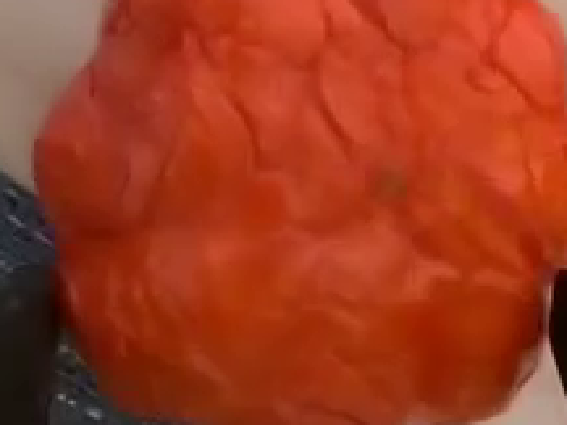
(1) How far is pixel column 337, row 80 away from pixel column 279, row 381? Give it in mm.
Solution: Roughly 35 mm in a straight line.
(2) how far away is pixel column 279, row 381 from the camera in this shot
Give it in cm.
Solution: The camera is 9.8 cm from pixel column 279, row 381.
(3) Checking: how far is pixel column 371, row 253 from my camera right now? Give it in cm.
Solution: It's about 9.9 cm away.
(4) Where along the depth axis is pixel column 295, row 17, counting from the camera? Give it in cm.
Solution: Somewhere near 9.8 cm.
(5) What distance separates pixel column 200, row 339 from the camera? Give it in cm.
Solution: Somewhere near 9.6 cm.
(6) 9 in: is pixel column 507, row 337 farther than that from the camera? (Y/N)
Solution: N
